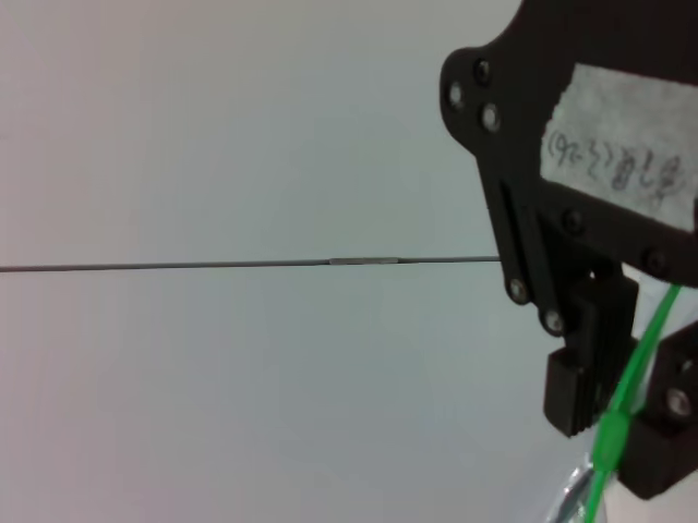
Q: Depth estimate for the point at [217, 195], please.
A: 41.9 centimeters
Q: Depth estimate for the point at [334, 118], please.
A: 43.0 centimeters
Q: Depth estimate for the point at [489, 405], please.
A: 41.1 centimeters
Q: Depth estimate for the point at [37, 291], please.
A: 40.5 centimeters
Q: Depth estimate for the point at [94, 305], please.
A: 40.6 centimeters
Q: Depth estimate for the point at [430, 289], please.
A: 42.2 centimeters
